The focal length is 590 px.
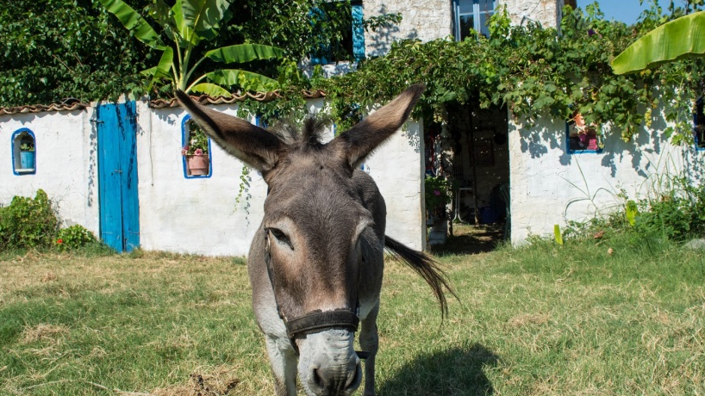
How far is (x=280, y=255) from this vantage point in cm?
246

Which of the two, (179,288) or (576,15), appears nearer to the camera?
(179,288)

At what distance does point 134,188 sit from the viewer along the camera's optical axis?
37.4 ft

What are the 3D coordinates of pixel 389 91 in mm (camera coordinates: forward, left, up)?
(10166, -643, 1831)

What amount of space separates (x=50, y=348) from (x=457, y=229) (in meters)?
11.1

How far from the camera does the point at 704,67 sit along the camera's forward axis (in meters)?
9.01

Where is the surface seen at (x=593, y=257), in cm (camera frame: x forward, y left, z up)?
(847, -345, -86)

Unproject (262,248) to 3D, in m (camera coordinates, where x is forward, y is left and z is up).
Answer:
(3.42, 0.52, -0.29)

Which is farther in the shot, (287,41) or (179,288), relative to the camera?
(287,41)

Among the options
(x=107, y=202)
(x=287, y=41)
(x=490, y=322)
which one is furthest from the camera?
(x=287, y=41)

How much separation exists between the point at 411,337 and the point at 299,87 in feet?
21.7

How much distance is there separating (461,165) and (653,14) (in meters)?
7.99

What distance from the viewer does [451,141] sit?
16.3 meters

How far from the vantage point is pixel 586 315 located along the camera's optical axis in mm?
5701

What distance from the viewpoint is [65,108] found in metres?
11.7

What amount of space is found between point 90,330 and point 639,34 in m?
8.77

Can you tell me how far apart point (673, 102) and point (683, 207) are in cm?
174

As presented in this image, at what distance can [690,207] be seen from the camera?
886 centimetres

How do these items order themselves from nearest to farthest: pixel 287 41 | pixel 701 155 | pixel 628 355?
pixel 628 355 < pixel 701 155 < pixel 287 41

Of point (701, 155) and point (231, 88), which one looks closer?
point (701, 155)

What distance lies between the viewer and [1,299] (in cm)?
692

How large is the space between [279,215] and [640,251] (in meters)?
7.29

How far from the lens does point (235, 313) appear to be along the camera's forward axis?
20.9ft
